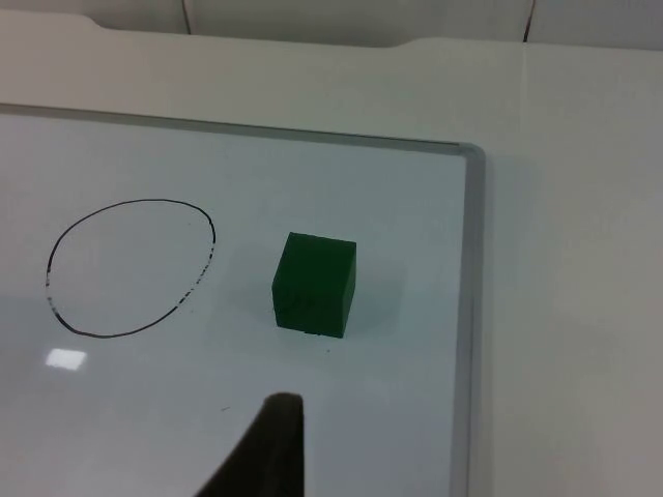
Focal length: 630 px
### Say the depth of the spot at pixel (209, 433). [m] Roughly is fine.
Around 0.39 m.

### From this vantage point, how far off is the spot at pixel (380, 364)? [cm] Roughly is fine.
Estimated at 42 cm.

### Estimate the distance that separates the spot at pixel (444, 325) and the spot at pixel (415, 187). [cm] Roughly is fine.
It comes to 15 cm.

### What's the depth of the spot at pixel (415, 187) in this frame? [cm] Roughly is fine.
Around 54 cm.

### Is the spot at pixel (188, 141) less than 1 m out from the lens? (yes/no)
Yes

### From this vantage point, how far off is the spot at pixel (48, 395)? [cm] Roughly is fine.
Estimated at 41 cm.

